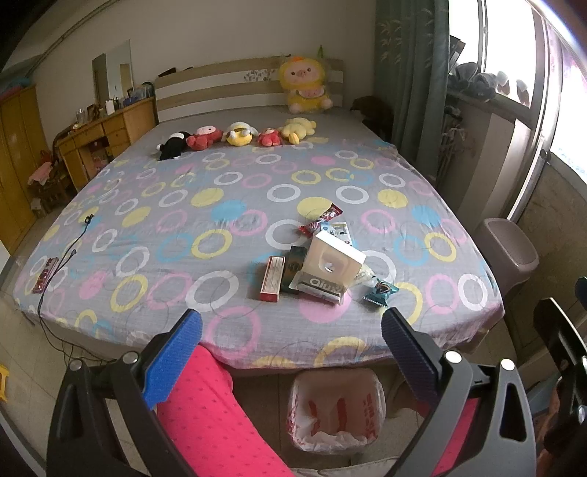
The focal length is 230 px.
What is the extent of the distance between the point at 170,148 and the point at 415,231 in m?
1.185

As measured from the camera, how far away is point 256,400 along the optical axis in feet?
2.099

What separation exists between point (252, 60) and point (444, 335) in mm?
2182

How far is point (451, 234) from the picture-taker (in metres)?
0.550

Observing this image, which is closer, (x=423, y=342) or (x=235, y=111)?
(x=423, y=342)

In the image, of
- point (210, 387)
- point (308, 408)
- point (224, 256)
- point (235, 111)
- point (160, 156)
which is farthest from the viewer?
point (235, 111)

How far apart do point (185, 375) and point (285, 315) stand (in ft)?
0.683

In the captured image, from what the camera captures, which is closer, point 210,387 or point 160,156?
point 210,387

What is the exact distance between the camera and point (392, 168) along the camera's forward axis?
835mm

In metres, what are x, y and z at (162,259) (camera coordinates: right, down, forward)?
(-0.321, 0.030, 0.498)

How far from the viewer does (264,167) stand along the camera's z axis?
2.749 feet

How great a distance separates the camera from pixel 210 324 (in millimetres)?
382

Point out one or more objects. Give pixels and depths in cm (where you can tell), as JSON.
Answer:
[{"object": "small printed box", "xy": [339, 231]}, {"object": "dark green carton", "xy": [294, 259], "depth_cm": 48.0}, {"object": "flat grey pack", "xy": [319, 290], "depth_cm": 41.3}]

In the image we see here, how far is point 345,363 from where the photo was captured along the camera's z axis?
14.41 inches

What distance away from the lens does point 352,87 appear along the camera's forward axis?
1.619 m

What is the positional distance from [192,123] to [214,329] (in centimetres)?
175.2

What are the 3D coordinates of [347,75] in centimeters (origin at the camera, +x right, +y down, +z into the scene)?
(50.4, -153.6, 154.1)

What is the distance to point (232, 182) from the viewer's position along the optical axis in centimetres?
75.5
